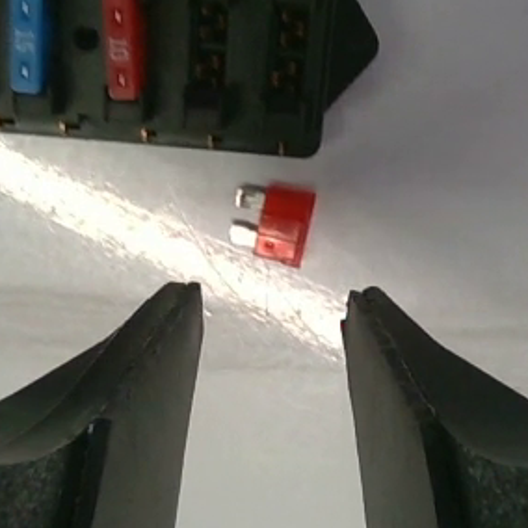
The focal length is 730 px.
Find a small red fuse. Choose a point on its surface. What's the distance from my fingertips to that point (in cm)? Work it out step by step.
Where the fingertips would meet: at (258, 301), depth ≈ 14.9 cm
Small red fuse: at (287, 207), depth ≈ 17.9 cm
Ahead = object depth − fingertip depth = 17.9 − 14.9 = 3.0 cm
Right of the fingertips ≈ 0.6 cm
Down from the fingertips ≈ -1.9 cm
Straight-line distance = √(ahead² + right² + down²) = √(3.0² + 0.6² + (-1.9)²) = 3.6 cm
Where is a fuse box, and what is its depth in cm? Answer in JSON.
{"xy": [92, 17], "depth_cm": 14.2}
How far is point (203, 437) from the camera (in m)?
0.21
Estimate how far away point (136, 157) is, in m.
0.18
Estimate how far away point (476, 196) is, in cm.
17.8
